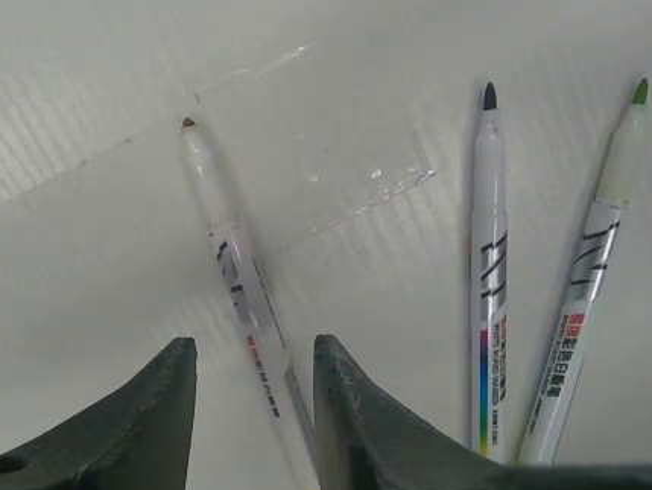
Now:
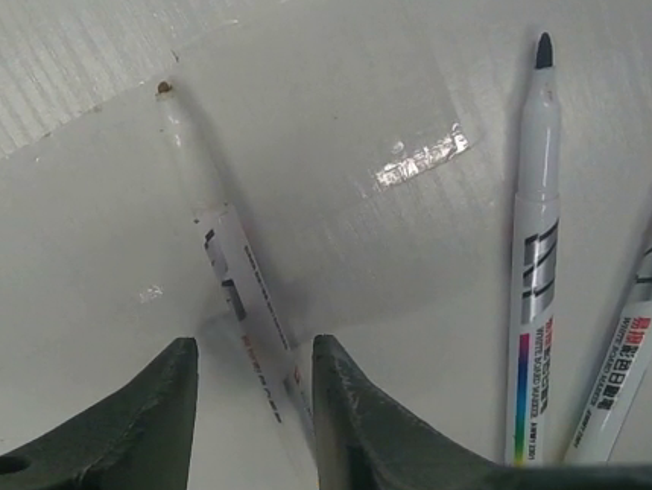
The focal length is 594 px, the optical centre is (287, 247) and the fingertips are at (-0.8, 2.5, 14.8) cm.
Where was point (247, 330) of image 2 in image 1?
[252, 331]
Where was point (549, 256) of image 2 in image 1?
[501, 262]
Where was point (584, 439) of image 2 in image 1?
[537, 425]
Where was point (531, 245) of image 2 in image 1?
[486, 253]
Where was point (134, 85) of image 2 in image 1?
[161, 121]
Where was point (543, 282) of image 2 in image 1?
[497, 284]
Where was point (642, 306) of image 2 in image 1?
[577, 304]
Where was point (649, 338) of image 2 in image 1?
[585, 332]
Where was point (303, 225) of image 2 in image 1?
[299, 239]
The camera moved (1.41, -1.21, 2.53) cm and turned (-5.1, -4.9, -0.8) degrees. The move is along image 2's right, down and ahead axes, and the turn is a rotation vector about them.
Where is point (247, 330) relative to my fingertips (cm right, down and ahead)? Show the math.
Match in image 1: (252, 331)
Lens distortion: small
Without the rotation = (252, 331) rotated by (5.1, 4.9, 0.8) degrees = (302, 277)
Parallax in x = 302 - 247 = 55 px
Pixels from centre = 302 - 287 = 15 px
Depth = (focal length × move right - pixels from centre × move ahead) / parallax = (594 × 1.41 - 15 × 2.53) / 55 = (837.54 - 37.95) / 55 = 799.59 / 55 = 14.5 cm
Right of the camera = (x - centre x) × depth / focal length = (247 - 287) × 14.5 / 594 = -1.0 cm
Down from the camera = (y - centre y) × depth / focal length = (330 - 247) × 14.5 / 594 = 2.0 cm
Offset = (right, down, depth) - fingertips = (-1.0, 2.0, 14.5) - (-0.8, 2.5, 14.8) = (-0.2, -0.5, -0.3) cm
Between the fingers? yes
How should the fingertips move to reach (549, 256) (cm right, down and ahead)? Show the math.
Match in image 1: (501, 262)
Lens distortion: small
Without the rotation = (501, 262) rotated by (5.1, 4.9, 0.8) degrees = (561, 212)
Parallax in y = 212 - 256 = -44 px
Pixels from centre = 212 - 247 = -35 px
Depth = (focal length × move down - pixels from centre × move ahead) / parallax = (594 × (-1.21) - (-35) × 2.53) / (-44) = (-718.74 - (-88.55)) / (-44) = -630.19 / (-44) = 14.3 cm
Right of the camera = (x - centre x) × depth / focal length = (549 - 287) × 14.3 / 594 = 6.3 cm
Down from the camera = (y - centre y) × depth / focal length = (256 - 247) × 14.3 / 594 = 0.2 cm
Offset = (right, down, depth) - fingertips = (6.3, 0.2, 14.3) - (-0.8, 2.5, 14.8) = (7.1, -2.3, -0.5) cm
Between the fingers? no
